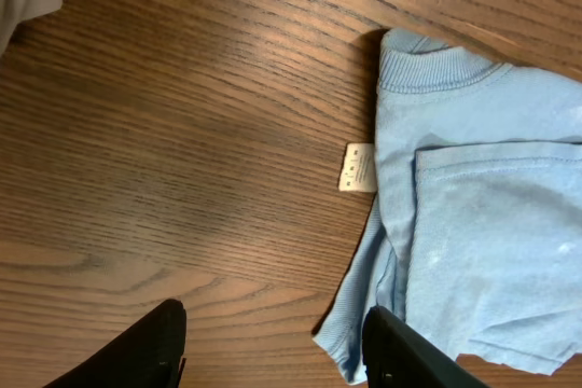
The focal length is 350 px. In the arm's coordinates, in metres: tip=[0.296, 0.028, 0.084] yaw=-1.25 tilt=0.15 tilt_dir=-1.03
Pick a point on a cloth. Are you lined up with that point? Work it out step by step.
Cloth: at (487, 258)
Where the gripper would land: (249, 185)
Offset right in the image ≈ 0.133 m
Offset up in the image ≈ -0.042 m
Image right, in the arm's axes = (cos(yaw), sin(yaw)) = (cos(-1.25), sin(-1.25)) = (0.315, -0.949)
Image up, in the arm's axes = (-sin(yaw), cos(yaw)) = (0.949, 0.315)
Move = offset right × image right + offset up × image up = 0.133 × (0.315, -0.949) + (-0.042) × (0.949, 0.315) = (0.002, -0.139) m
Goal = tip + move = (0.296, 0.028) + (0.002, -0.139) = (0.298, -0.111) m
Length of the move = √(0.002² + (-0.139)²) = 0.139 m
Lined up (within 0.02 m)? 0.139 ≥ 0.02, so no
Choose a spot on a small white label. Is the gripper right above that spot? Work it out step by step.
Small white label: at (358, 174)
Where the gripper would land: (249, 185)
Offset right in the image ≈ 0.058 m
Offset up in the image ≈ 0.004 m
Image right, in the arm's axes = (cos(yaw), sin(yaw)) = (cos(-1.25), sin(-1.25)) = (0.315, -0.949)
Image up, in the arm's axes = (-sin(yaw), cos(yaw)) = (0.949, 0.315)
Move = offset right × image right + offset up × image up = 0.058 × (0.315, -0.949) + 0.004 × (0.949, 0.315) = (0.022, -0.054) m
Goal = tip + move = (0.296, 0.028) + (0.022, -0.054) = (0.318, -0.026) m
Length of the move = √(0.022² + (-0.054)²) = 0.058 m
Lined up (within 0.02 m)? 0.058 ≥ 0.02, so no
